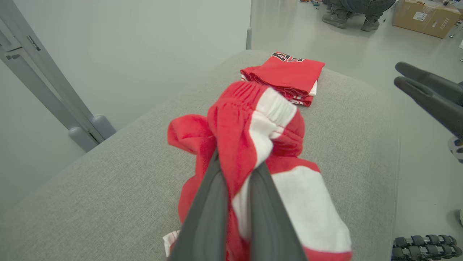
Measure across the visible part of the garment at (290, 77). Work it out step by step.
Actual size ≈ 16.6 cm
Opposite edges: (252, 66), (316, 85)
Size in the image = sqrt((316 - 252)^2 + (85 - 66)^2) = 67 px
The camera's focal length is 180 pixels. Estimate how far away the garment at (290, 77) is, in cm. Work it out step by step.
Distance = focal length * actual size / size in the image = 180 * 16.6 / 67 = 44.6 cm
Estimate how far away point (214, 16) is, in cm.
78.5
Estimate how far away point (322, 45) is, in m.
1.848
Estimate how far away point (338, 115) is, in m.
0.381
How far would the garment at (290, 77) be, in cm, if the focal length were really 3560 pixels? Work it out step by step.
Distance = focal length * actual size / size in the image = 3560 * 16.6 / 67 = 882.0 cm
